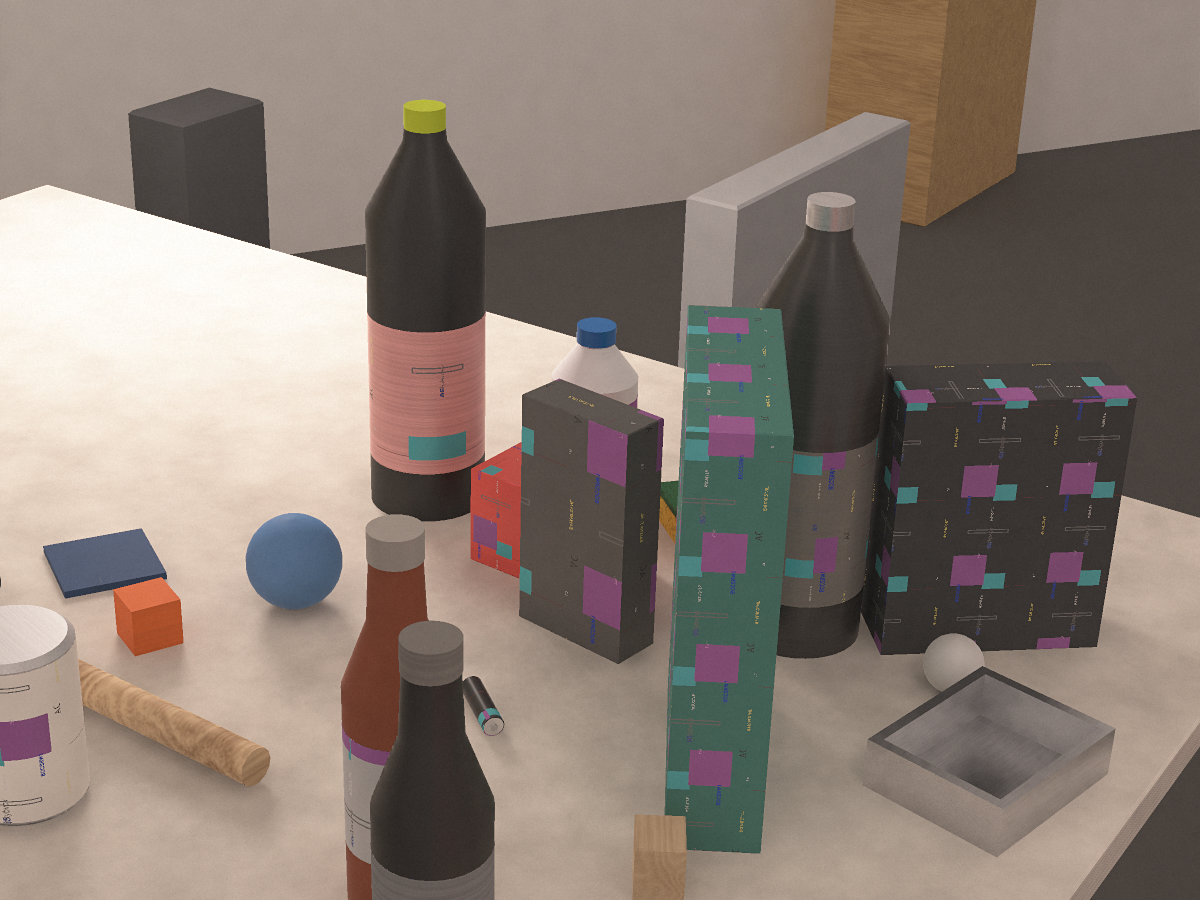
The estimated depth of the battery at (x=482, y=706) from the camera is 1.26 m.
The distance from the camera to the tile at (x=103, y=562) comes out to 1.43 m.
The distance from the camera to the box at (x=589, y=518) is 1.31 m.
The tray at (x=988, y=759) sits 1.24 m from the camera.
The camera sees the surface at (x=7, y=796) at a depth of 1.14 m.
From where the picture was taken, the surface at (x=692, y=775) is about 1.13 m away.
From the lens, the surface at (x=841, y=518) is about 1.30 m away.
The distance between the lens and the surface at (x=409, y=143) is 1.41 m.
